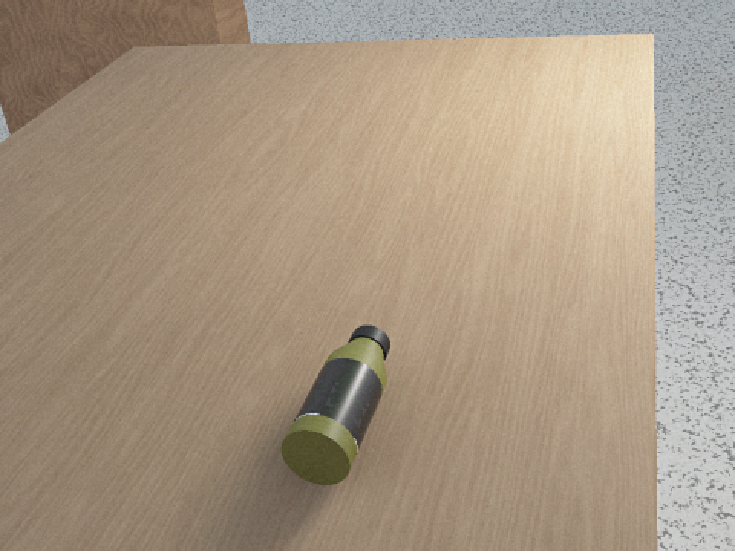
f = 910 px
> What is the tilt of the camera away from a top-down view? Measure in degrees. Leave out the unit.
58
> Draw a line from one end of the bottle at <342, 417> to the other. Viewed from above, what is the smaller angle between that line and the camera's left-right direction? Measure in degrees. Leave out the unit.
73
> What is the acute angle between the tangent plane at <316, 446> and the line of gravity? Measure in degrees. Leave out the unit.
0
